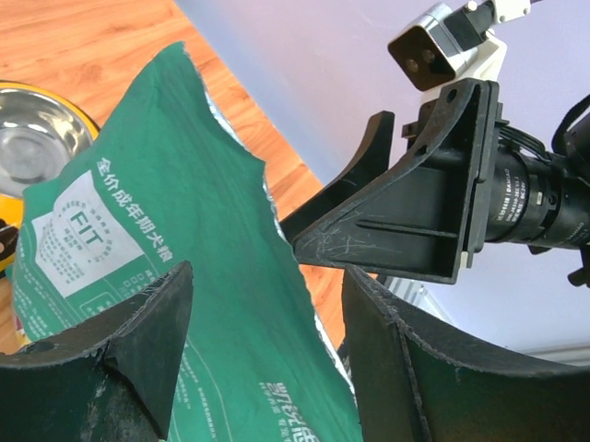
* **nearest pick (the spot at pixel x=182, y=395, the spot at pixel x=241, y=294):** spot at pixel x=241, y=294
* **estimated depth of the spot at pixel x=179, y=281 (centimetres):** 12.1
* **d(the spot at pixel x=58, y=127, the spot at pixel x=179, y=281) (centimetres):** 45.2
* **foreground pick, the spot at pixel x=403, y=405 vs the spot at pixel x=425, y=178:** spot at pixel x=403, y=405
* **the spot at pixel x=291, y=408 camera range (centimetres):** 19.5
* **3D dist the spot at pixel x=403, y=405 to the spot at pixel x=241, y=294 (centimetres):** 11.6
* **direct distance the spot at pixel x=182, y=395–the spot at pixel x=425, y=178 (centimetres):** 17.9
